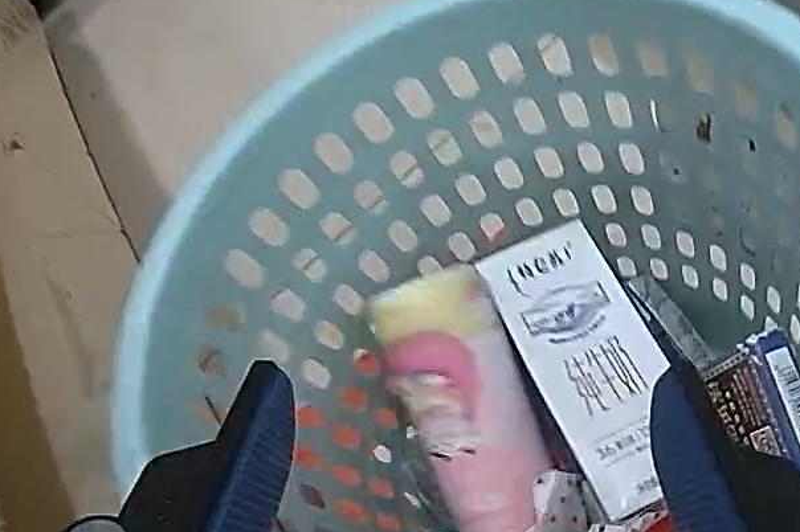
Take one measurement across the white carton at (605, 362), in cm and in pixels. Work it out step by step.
Real size ≈ 5.6 cm
Opposite edges: (541, 396), (655, 336)
Size in pixels = √((655 - 541)² + (396 - 336)²) = 129 px
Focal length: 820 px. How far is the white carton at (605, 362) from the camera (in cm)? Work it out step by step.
Distance = focal length · real size / size in pixels = 820 · 5.6 / 129 = 35.6 cm
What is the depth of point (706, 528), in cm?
9.1
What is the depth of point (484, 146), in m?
0.370
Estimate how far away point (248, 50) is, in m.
0.950
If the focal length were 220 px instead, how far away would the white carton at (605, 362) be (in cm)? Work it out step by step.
Distance = focal length · real size / size in pixels = 220 · 5.6 / 129 = 9.6 cm
